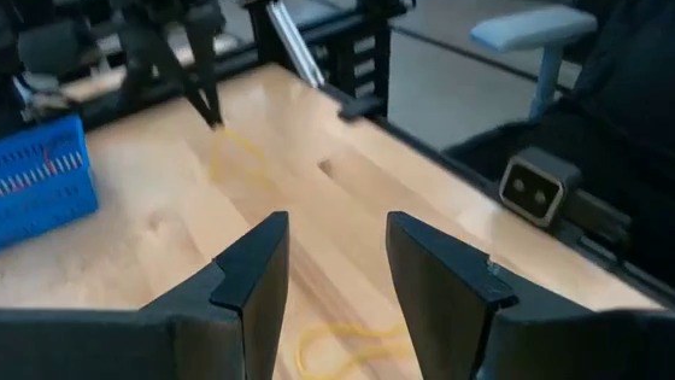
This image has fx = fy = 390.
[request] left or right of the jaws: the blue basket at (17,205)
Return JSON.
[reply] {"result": "left"}
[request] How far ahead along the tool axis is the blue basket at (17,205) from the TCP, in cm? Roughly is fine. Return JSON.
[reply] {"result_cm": 21}
